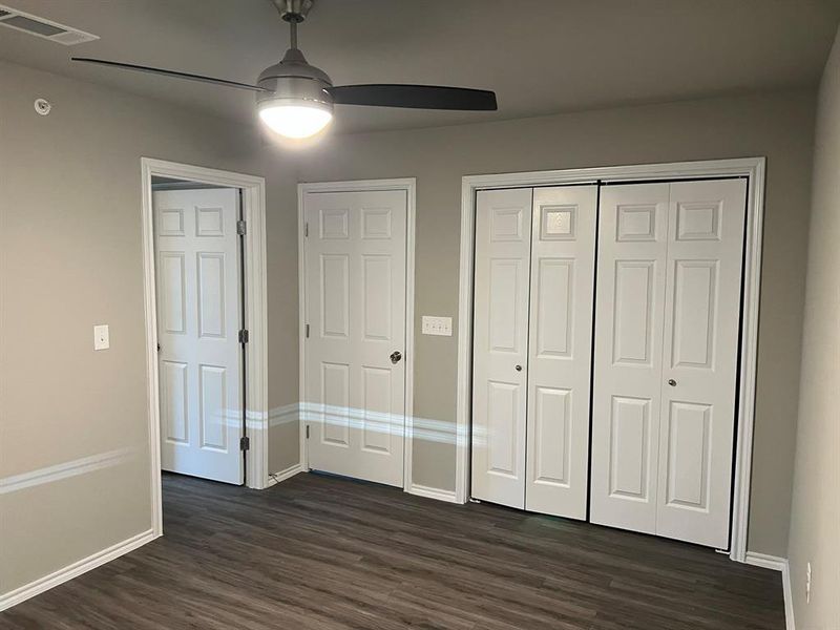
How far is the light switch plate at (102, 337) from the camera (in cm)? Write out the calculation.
Endpoints: (101, 324), (102, 350)
Real size: about 13.0 cm
Size in pixels = sqrt((102 - 101)^2 + (350 - 324)^2) = 26 px
Focal length: about 630 px
Distance from the camera = focal length * real size / size in pixels = 630 * 13.0 / 26 = 315.0 cm
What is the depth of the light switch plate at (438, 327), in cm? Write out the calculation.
Endpoints: (421, 325), (452, 327)
Real size: about 20.0 cm
Size in pixels = sqrt((452 - 421)^2 + (327 - 325)^2) = 31 px
Distance from the camera = focal length * real size / size in pixels = 630 * 20.0 / 31 = 406.5 cm
